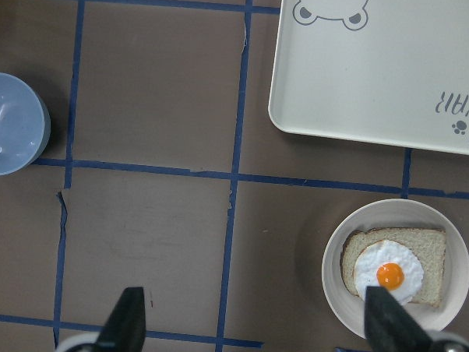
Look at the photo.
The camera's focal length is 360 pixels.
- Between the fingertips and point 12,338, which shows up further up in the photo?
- The fingertips.
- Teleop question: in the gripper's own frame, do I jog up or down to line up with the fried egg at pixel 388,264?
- Down.
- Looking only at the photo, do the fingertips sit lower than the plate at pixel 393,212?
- Yes.
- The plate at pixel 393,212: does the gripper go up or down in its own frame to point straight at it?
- Down.
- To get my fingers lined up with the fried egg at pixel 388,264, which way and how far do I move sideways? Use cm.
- 20.5 cm to the right.
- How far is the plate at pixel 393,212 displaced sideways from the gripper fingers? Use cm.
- 21.9 cm to the right.
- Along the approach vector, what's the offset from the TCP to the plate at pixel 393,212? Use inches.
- 13.2 in.
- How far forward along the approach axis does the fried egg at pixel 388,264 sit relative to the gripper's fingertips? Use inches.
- 12.3 in.
